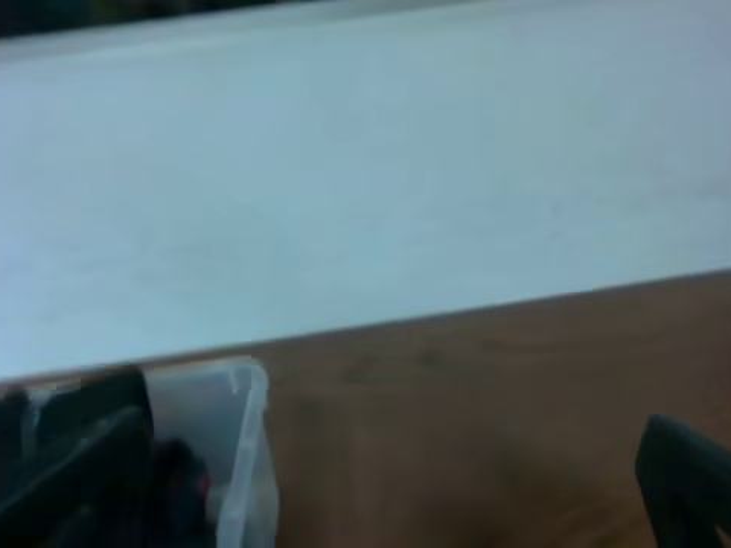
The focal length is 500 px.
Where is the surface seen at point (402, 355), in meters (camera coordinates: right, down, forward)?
(0.046, 0.097, 0.591)

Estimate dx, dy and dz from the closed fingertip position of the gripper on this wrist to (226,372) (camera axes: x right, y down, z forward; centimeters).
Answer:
(-11.4, 4.3, 30.2)

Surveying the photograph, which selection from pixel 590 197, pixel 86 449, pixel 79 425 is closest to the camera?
pixel 86 449

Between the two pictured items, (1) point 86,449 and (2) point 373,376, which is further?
(2) point 373,376

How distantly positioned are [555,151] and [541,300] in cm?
20.0

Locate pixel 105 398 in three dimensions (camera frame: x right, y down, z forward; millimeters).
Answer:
(-180, 86, 353)

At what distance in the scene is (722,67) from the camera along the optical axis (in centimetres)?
52.6

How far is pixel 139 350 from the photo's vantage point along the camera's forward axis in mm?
646

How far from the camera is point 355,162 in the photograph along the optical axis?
54.8cm

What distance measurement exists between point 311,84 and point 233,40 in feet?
0.274

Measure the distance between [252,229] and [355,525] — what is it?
334 mm

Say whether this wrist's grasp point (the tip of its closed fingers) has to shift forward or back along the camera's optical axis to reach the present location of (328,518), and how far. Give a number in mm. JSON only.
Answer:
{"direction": "forward", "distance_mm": 321}

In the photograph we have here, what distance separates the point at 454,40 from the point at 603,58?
0.548ft

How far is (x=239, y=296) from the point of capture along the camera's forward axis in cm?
61.8

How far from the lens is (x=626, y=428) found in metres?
0.448

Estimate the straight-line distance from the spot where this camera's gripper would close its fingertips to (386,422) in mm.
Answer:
423

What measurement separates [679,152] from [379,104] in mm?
367

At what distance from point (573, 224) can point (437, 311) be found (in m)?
0.203

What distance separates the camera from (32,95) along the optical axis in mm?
499

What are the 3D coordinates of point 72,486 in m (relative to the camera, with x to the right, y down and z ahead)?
(-0.043, 0.031, 0.074)

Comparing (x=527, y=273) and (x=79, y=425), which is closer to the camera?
(x=79, y=425)

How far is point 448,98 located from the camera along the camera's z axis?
523 mm

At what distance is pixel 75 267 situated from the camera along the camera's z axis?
23.08 inches

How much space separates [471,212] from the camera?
1.923ft

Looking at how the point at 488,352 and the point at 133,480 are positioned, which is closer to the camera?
the point at 133,480

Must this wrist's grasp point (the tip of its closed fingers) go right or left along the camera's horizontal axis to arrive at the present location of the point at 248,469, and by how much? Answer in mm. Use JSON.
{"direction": "left", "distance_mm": 76}

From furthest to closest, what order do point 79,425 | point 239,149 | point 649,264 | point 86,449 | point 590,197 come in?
point 649,264 → point 590,197 → point 239,149 → point 79,425 → point 86,449
